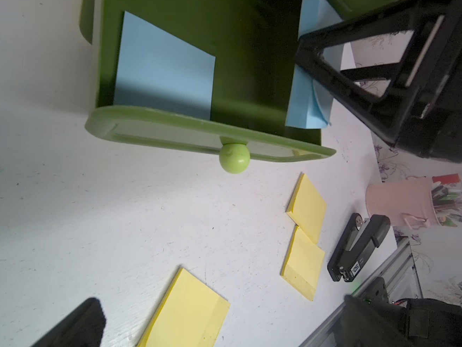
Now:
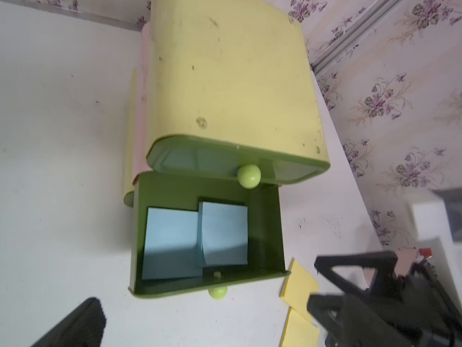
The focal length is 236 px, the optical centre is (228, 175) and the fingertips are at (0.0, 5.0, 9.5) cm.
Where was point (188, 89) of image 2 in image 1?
out of view
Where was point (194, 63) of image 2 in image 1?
out of view
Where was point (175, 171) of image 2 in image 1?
out of view
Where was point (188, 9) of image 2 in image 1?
out of view
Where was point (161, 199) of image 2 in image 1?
[140, 9]
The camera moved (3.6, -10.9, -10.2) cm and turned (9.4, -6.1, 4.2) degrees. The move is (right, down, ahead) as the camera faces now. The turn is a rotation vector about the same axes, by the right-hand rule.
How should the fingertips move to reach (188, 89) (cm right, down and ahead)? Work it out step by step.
In image 1: out of view, so can't triangulate
Depth by eye: about 19.2 cm
Right of the camera: about -3.3 cm
Down from the camera: about -6.6 cm
Offset = (right, down, depth) - fingertips = (-3.3, -6.6, 19.2) - (0.0, 5.0, 9.5) = (-3.3, -11.6, 9.7) cm
Would the fingertips close on that exact spot? no
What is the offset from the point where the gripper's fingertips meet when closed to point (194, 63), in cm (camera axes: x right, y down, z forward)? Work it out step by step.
In image 1: out of view, so can't triangulate
Depth by eye: about 20.2 cm
Right of the camera: about -2.9 cm
Down from the camera: about -9.0 cm
Offset = (right, down, depth) - fingertips = (-2.9, -9.0, 20.2) - (0.0, 5.0, 9.5) = (-2.9, -14.0, 10.7) cm
Would the fingertips close on that exact spot? no
